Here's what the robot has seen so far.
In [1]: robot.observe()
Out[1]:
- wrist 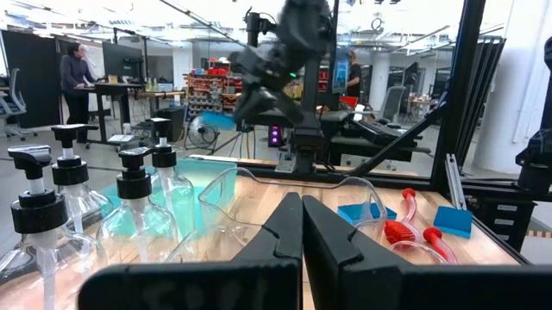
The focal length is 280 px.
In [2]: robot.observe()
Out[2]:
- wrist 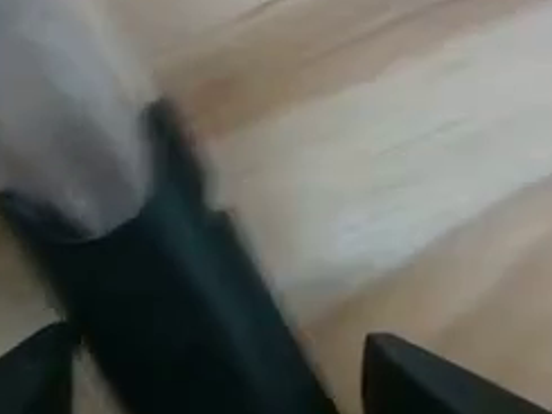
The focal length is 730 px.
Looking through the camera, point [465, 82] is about 0.13 m away.
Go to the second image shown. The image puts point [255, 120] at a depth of 0.13 m.
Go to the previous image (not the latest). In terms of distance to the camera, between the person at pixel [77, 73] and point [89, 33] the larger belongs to point [89, 33].
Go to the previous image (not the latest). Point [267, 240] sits 0.07 m from the camera.
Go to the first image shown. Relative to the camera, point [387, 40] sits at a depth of 4.24 m.
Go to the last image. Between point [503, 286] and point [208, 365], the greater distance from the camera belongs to point [503, 286].
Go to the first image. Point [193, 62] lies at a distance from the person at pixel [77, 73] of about 1.67 m.
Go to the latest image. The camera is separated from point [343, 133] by 0.13 m.
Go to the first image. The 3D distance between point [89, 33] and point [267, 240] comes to 5.81 m.
